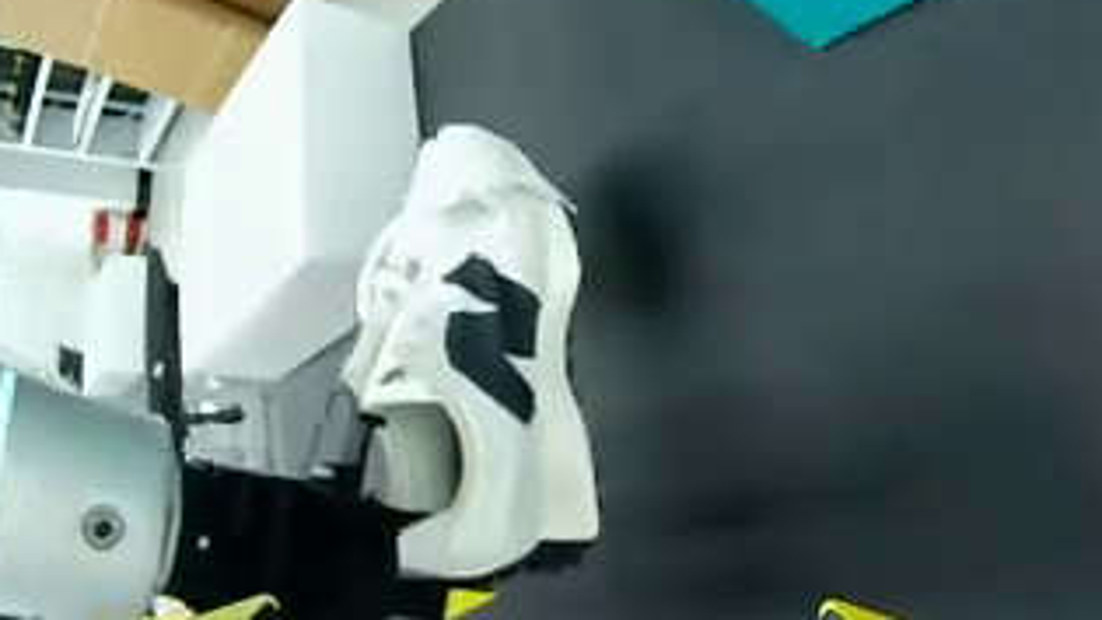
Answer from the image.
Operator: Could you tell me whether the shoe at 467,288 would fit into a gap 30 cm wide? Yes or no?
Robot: Yes.
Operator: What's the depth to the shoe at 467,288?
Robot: About 16.4 in.
